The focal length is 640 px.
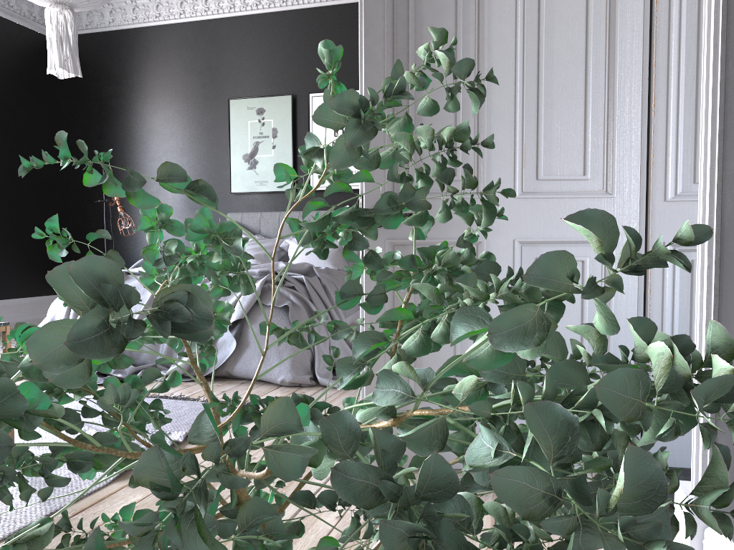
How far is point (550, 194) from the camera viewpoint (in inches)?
95.5

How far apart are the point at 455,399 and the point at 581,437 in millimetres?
134

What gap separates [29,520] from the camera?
2030 mm

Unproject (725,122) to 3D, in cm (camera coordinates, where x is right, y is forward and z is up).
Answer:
(71, 126, 33)

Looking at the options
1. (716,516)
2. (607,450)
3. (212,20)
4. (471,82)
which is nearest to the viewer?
(716,516)

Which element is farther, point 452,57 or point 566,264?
point 452,57

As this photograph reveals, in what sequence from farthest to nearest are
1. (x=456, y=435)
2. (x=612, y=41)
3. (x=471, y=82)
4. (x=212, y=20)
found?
(x=212, y=20)
(x=612, y=41)
(x=471, y=82)
(x=456, y=435)

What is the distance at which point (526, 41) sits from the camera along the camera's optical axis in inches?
94.7

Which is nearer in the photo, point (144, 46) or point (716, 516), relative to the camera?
point (716, 516)

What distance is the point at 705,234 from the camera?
308 millimetres

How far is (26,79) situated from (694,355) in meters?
8.49

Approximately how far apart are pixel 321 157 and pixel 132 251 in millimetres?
7684

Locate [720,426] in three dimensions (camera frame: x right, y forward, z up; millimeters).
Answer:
(701, 1259, -275)

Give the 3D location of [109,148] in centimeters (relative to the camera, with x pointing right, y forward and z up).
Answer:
(-315, 776, 170)

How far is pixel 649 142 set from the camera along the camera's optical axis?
2448 millimetres

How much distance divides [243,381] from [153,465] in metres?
4.00

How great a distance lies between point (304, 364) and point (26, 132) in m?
5.38

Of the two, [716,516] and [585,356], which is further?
[585,356]

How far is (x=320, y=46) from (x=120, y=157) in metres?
7.68

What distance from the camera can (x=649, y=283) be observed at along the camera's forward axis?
2455mm

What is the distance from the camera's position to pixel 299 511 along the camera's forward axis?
2.12m

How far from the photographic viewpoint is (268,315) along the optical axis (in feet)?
14.0

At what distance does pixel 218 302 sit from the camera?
39.4 inches
